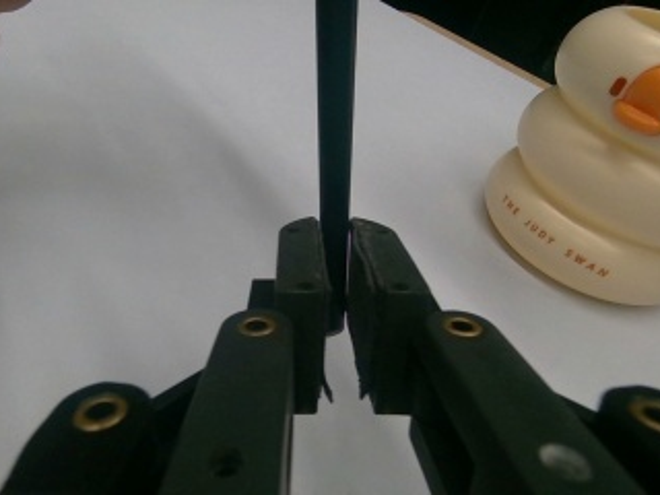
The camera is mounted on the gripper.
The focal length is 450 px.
Q: How much distance separates the camera from the black handle at (335, 102)?
1: 12 centimetres 2: 9 centimetres
A: 2
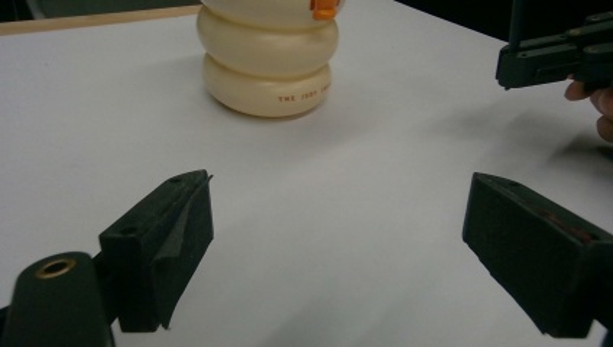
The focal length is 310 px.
Q: How much distance separates the camera from the surface at (181, 304)?
1: 13 centimetres 2: 21 centimetres
A: 1
